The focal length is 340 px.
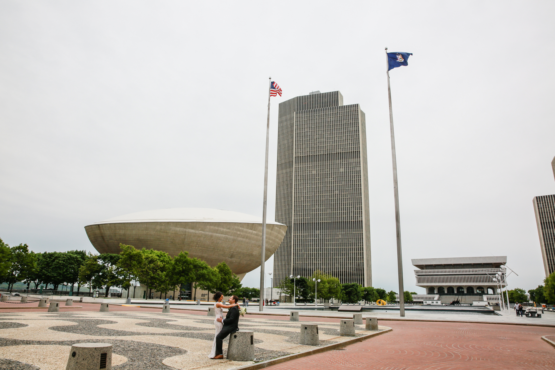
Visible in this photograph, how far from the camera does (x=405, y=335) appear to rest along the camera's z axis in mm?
13773

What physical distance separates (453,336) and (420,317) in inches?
520

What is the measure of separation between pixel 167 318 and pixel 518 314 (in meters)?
34.6

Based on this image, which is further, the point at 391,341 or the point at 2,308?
the point at 2,308

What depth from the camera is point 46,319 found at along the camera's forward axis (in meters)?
14.4

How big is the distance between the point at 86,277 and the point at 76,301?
2519cm

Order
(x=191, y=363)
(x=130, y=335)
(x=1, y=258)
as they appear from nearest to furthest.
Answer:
(x=191, y=363), (x=130, y=335), (x=1, y=258)

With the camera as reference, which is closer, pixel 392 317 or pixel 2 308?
pixel 2 308

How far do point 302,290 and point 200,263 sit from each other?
22.2m

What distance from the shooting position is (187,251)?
67.0 metres

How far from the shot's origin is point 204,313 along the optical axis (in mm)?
27141

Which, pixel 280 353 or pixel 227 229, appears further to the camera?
pixel 227 229

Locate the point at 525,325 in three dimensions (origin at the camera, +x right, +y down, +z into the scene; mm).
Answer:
(14903, 8434, 20703)

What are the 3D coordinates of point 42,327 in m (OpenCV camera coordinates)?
(-7.70, 4.68, 11.30)

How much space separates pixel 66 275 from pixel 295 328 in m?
68.4

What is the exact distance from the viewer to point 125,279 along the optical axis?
56.7m

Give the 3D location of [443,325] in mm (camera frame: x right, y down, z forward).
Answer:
(9398, 7982, 19562)

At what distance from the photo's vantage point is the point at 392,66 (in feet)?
98.1

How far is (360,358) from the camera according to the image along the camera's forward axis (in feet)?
27.5

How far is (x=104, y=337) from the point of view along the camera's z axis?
32.0 feet

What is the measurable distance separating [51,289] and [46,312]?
211 ft

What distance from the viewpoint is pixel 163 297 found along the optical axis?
76.4 m

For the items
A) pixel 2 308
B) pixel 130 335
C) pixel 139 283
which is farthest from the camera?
pixel 139 283
